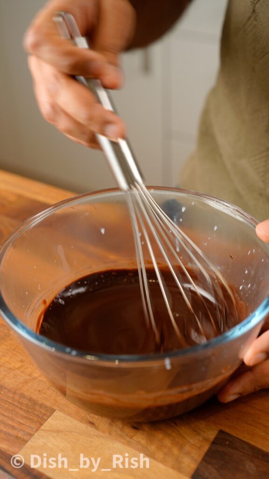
Edge to edge, the whisk handle spans 21 millimeters.
Of the whisk handle and the whisk near [156, 224], the one you would call bigger is the whisk.
